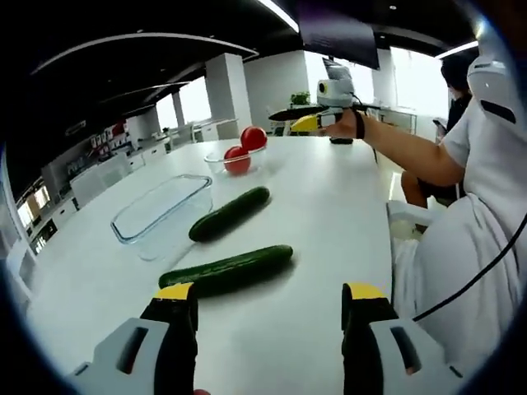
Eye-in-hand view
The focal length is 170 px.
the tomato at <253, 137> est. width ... 6.3 cm
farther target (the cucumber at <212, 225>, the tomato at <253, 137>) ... the tomato
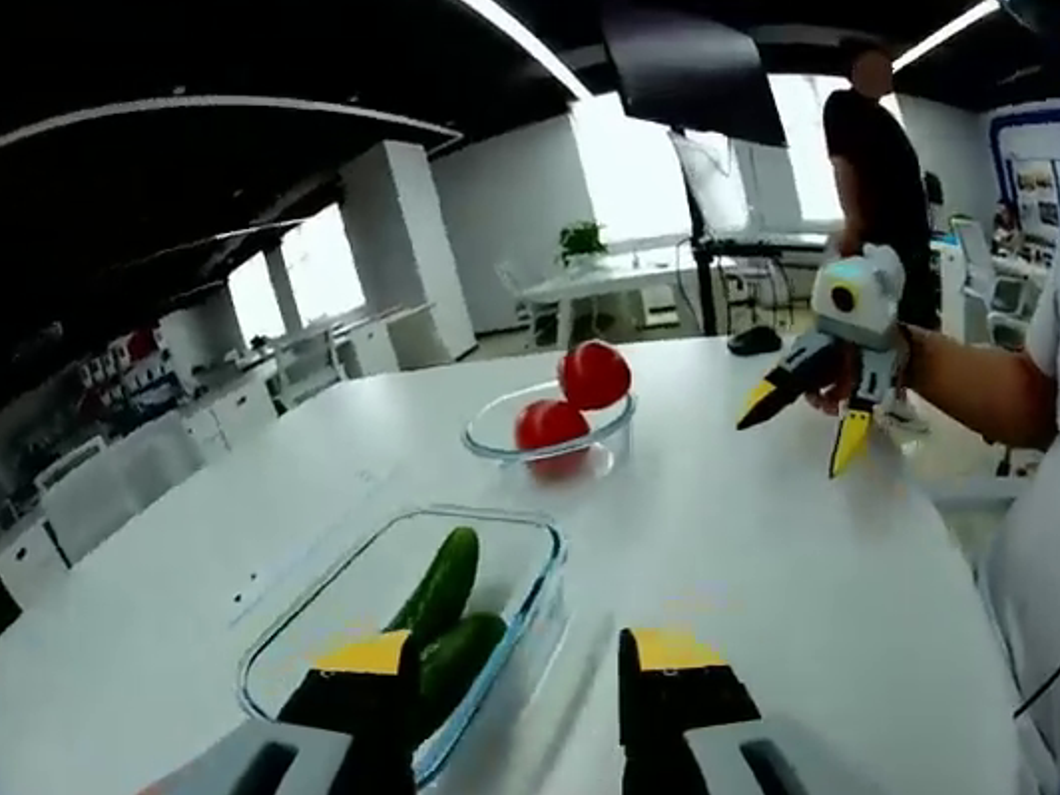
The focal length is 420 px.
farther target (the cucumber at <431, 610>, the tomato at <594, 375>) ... the tomato
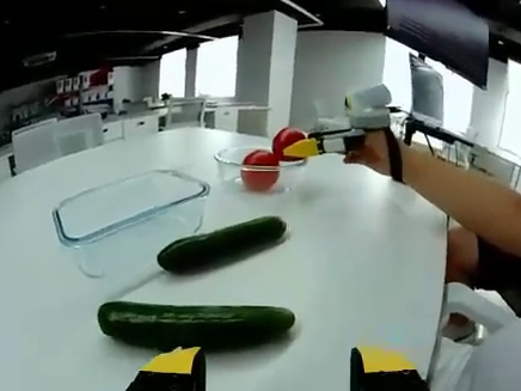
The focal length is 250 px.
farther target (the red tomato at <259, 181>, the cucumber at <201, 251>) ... the red tomato
